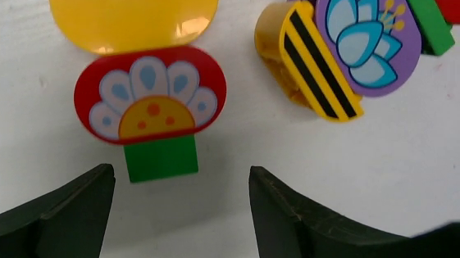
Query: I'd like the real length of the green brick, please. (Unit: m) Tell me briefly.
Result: I make the green brick about 0.031 m.
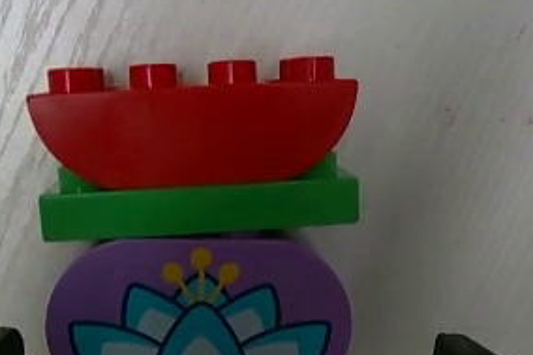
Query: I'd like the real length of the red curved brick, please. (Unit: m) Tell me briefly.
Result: I make the red curved brick about 0.061 m.
